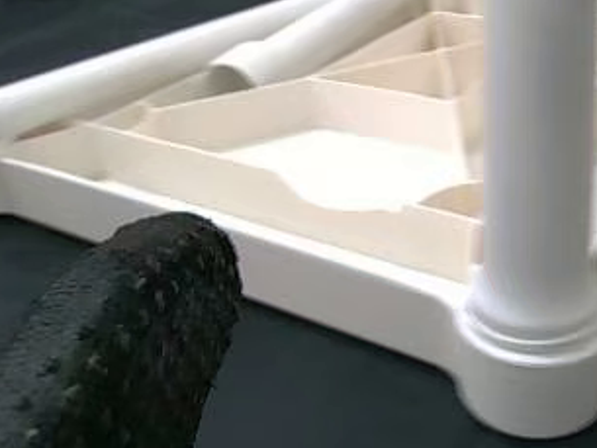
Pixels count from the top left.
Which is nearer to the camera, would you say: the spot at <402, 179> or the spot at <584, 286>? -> the spot at <584, 286>
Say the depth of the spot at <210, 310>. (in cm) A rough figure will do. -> 10 cm
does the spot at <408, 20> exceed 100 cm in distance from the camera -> no
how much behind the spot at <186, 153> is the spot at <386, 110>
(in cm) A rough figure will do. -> 7 cm
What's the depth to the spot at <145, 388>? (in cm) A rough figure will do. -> 8 cm
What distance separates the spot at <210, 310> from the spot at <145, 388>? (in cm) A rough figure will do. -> 2 cm
